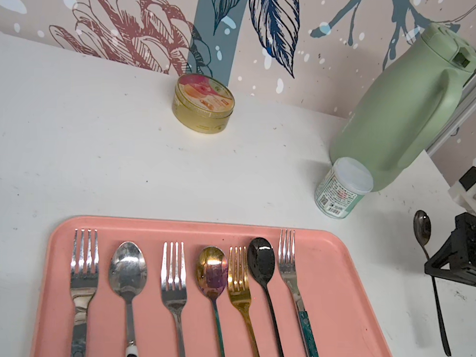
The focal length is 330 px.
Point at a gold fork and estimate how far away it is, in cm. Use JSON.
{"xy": [238, 287], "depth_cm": 38.7}
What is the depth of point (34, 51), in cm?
49.9
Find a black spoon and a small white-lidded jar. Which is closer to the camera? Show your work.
Black spoon: pixel (261, 257), depth ≈ 40.4 cm
Small white-lidded jar: pixel (346, 184), depth ≈ 49.1 cm
Compare the depths: 40.4 < 49.1
Closer: black spoon
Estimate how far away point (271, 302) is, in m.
0.397
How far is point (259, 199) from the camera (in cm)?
49.8
